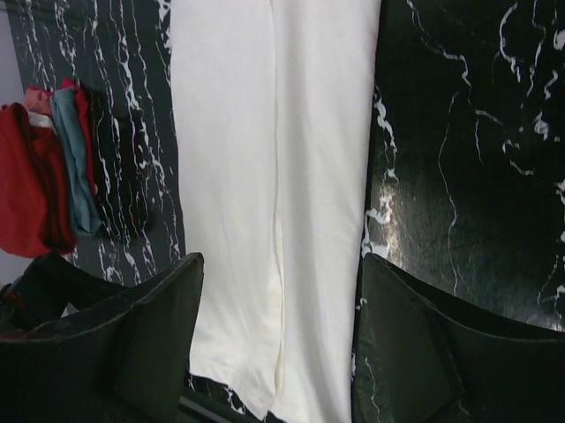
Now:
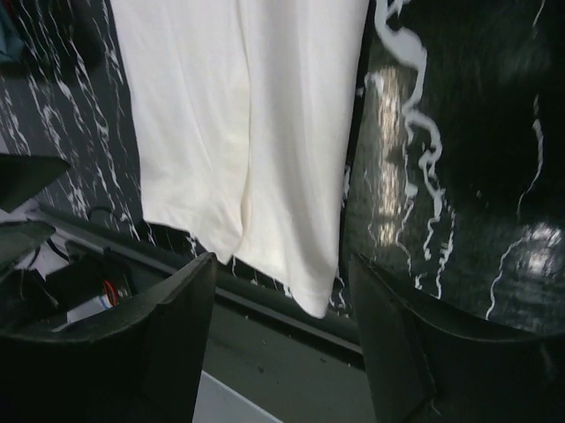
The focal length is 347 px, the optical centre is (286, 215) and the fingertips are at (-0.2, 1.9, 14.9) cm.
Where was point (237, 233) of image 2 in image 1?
[271, 394]
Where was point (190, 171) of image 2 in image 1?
[232, 337]
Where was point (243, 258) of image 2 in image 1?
[275, 414]
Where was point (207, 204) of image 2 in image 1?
[246, 366]
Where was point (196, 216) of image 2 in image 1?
[236, 374]
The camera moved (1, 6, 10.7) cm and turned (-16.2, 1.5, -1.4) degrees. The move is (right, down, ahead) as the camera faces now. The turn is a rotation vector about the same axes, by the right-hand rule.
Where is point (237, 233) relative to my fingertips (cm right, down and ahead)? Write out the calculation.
Match in image 1: (271, 394)
Lens distortion: small
With the camera's turn undone = (271, 394) rotated by (16.2, -1.5, 1.4) degrees = (261, 283)
Parallax in y = 283 - 233 = 50 px
Pixels from centre = 283 - 215 = 68 px
Depth = (focal length * move down - pixels from centre * move ahead) / parallax = (347 * 6 - 68 * 10.7) / 50 = (2082 - 727.6) / 50 = 1354.4 / 50 = 27.1 cm
Right of the camera = (x - centre x) * depth / focal length = (237 - 286) * 27.1 / 347 = -3.8 cm
Down from the camera = (y - centre y) * depth / focal length = (233 - 215) * 27.1 / 347 = 1.4 cm
From the fingertips = (right, down, depth) - fingertips = (-3.8, 1.4, 27.1) - (-0.2, 1.9, 14.9) = (-3.6, -0.5, 12.2) cm
Between the fingers? no
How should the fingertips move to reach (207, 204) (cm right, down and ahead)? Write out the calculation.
Match in image 1: (246, 366)
Lens distortion: small
With the camera's turn undone = (246, 366) rotated by (16.2, -1.5, 1.4) degrees = (238, 259)
Parallax in y = 259 - 204 = 55 px
Pixels from centre = 259 - 215 = 44 px
Depth = (focal length * move down - pixels from centre * move ahead) / parallax = (347 * 6 - 44 * 10.7) / 55 = (2082 - 470.8) / 55 = 1611.2 / 55 = 29.3 cm
Right of the camera = (x - centre x) * depth / focal length = (207 - 286) * 29.3 / 347 = -6.7 cm
Down from the camera = (y - centre y) * depth / focal length = (204 - 215) * 29.3 / 347 = -0.9 cm
From the fingertips = (right, down, depth) - fingertips = (-6.7, -0.9, 29.3) - (-0.2, 1.9, 14.9) = (-6.5, -2.8, 14.4) cm
Between the fingers? no
